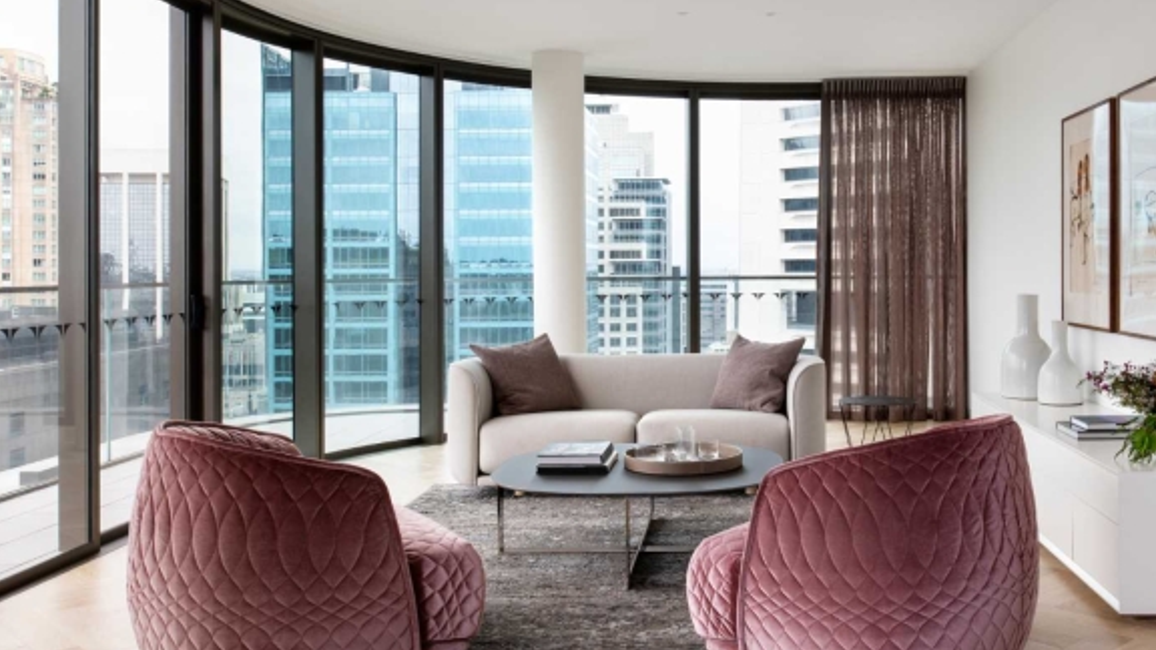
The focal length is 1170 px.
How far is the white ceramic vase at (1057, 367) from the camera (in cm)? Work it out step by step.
Opposite edges: (1056, 319), (1062, 406)
Real size ≈ 39.0 cm
Apparent size = √((1062 - 1056)² + (406 - 319)²) = 87 px
Depth = focal length · real size / apparent size = 1170 · 39.0 / 87 = 524.5 cm
